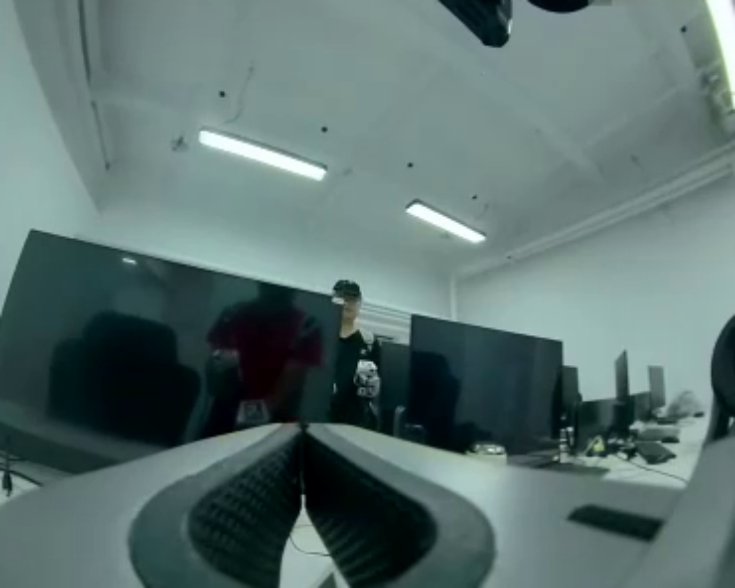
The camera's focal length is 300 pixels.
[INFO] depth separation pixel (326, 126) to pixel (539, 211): 1.1 metres
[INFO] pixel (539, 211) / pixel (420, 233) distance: 1.7 metres
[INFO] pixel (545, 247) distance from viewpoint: 3.7 metres
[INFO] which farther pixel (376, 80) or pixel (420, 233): pixel (420, 233)
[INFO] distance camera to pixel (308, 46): 2.0 metres
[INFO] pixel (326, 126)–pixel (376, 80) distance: 0.7 metres
